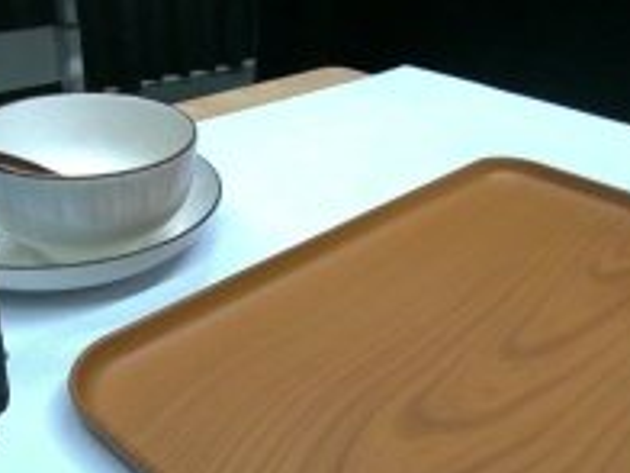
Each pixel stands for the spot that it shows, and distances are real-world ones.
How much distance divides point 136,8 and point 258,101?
1.980m

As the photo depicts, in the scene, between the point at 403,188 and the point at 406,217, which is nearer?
the point at 406,217

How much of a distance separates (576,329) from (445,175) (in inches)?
6.43

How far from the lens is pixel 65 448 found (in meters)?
0.254

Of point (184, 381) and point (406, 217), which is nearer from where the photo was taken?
point (184, 381)

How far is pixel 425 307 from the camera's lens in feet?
1.167

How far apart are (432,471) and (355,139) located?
0.355 m

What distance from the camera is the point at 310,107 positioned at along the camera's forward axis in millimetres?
639

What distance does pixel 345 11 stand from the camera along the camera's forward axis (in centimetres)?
165.3

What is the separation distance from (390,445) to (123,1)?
96.04 inches

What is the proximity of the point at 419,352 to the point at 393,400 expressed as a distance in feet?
0.121

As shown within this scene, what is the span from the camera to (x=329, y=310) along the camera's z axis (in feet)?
1.138

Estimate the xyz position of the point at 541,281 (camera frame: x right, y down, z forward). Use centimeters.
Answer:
(12.3, 2.5, 38.6)

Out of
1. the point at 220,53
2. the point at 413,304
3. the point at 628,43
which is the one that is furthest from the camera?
the point at 220,53

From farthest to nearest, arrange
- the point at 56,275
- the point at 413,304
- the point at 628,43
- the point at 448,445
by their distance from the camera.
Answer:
1. the point at 628,43
2. the point at 413,304
3. the point at 56,275
4. the point at 448,445

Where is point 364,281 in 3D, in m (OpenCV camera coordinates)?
(0.026, 0.024, 0.372)

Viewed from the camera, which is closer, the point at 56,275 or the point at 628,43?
the point at 56,275

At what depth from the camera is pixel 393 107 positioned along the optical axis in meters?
0.655

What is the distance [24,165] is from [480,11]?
1.261 metres

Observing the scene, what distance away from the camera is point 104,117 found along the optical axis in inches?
15.44

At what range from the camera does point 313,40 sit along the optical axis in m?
1.686

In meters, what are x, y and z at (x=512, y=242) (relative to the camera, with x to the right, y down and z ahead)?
(0.118, 0.004, 0.425)

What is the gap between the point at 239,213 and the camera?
1.438ft
